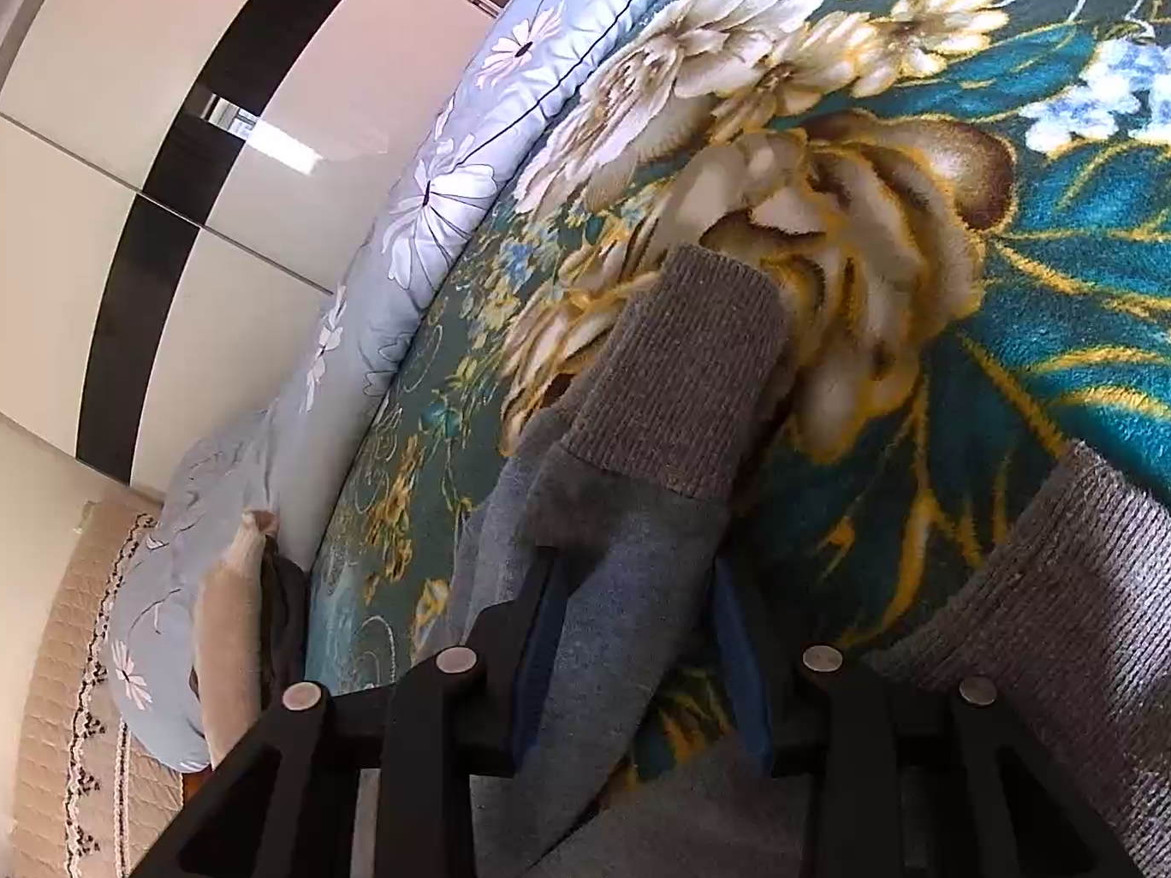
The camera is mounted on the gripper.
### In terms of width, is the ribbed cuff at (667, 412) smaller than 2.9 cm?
nope

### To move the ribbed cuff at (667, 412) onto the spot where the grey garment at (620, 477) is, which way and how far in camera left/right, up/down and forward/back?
left 1.1 cm, then down 1.5 cm, then back 0.3 cm

